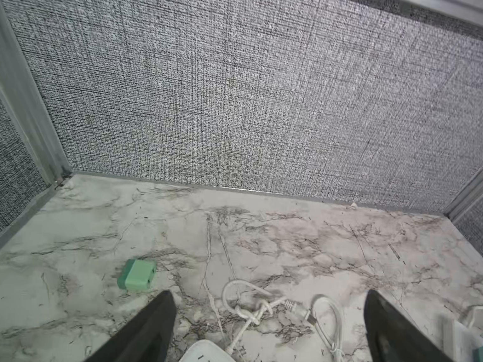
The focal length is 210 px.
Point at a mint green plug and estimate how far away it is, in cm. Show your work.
Location: (135, 278)
Endpoints: (121, 273), (152, 277)
Size in the image = √((152 - 121)² + (277 - 273)²) = 31 px
Physical size ≈ 4.8 cm
Distance from the camera = focal length × physical size / size in the image = 210 × 4.8 / 31 = 32.5 cm
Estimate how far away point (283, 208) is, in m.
0.555
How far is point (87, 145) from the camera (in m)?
0.505
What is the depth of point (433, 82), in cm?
47.6
